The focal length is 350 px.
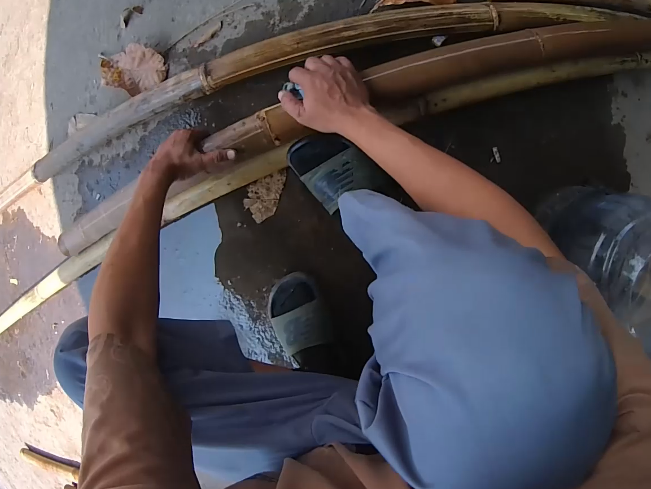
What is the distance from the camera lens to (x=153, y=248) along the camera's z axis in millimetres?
412

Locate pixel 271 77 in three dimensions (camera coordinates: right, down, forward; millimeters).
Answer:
(-111, -319, 610)

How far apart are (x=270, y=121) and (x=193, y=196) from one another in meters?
0.21

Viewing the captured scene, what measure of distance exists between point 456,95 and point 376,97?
0.505ft

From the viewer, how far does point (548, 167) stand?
595 millimetres

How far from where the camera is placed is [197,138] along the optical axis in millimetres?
543

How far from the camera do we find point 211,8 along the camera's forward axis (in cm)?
60.3

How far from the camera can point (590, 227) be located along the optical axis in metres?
0.37

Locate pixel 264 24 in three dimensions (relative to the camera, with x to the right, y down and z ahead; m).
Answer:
(-0.139, -0.447, 0.602)

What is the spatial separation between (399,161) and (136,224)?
33.6 centimetres

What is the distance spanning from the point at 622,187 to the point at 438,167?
0.61 meters

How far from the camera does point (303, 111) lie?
1.538 feet

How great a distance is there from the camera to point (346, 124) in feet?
1.47

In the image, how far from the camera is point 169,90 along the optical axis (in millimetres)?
574

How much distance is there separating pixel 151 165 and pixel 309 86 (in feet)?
0.90

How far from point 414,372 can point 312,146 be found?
48.3 cm

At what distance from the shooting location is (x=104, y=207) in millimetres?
619

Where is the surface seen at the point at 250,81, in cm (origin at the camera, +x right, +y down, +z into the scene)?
(-15.6, -31.9, 62.2)
